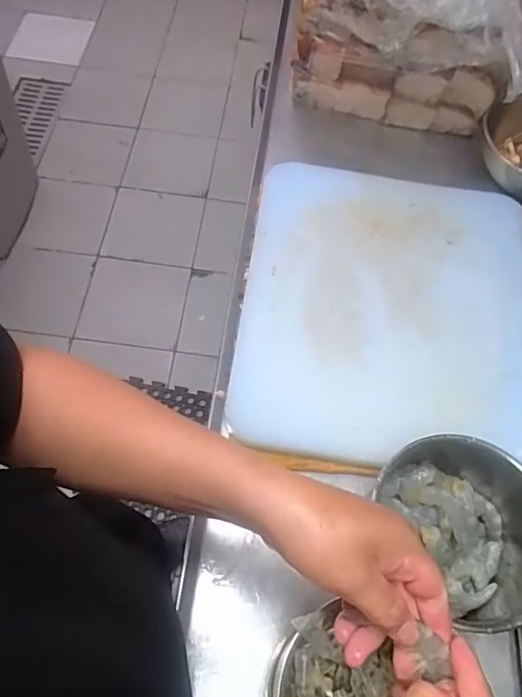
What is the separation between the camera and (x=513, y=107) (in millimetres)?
781

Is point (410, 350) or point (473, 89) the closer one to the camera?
point (410, 350)

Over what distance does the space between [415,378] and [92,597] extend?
1.327ft

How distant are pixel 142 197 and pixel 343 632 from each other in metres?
1.726

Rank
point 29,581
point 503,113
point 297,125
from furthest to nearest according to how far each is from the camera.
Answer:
point 297,125
point 503,113
point 29,581

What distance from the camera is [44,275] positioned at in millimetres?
1694

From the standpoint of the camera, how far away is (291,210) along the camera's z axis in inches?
26.28

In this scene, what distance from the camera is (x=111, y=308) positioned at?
5.704 ft

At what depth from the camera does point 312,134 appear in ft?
2.743

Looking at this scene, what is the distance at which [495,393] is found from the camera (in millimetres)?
577

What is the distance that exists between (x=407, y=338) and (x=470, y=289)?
103 mm

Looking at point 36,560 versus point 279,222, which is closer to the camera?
point 36,560

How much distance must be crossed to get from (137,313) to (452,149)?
115.5 cm

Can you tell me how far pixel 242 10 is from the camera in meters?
2.315

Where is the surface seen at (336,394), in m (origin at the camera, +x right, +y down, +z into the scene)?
(0.080, 0.051, 0.572)

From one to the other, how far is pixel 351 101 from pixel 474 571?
643mm

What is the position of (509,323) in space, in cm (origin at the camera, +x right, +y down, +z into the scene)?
(28.2, -2.6, 61.8)

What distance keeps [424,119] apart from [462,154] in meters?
0.080

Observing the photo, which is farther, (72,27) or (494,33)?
(72,27)

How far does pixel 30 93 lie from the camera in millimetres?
2064

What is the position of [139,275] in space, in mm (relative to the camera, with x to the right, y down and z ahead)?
(-386, -228, 1693)

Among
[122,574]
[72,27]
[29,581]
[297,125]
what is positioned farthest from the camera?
[72,27]

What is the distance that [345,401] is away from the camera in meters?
0.567
